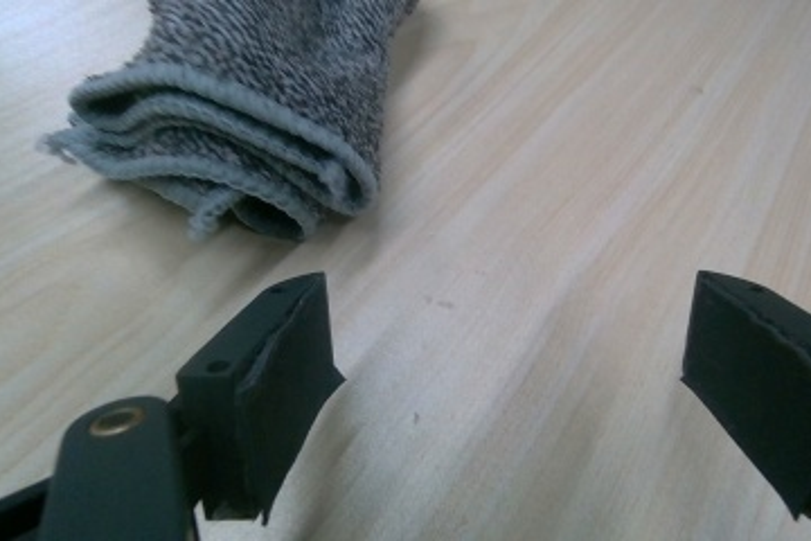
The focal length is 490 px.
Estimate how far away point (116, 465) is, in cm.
5.3
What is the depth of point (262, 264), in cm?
13.8
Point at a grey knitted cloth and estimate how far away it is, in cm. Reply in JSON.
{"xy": [233, 120], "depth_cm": 10.8}
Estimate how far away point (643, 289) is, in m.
0.15
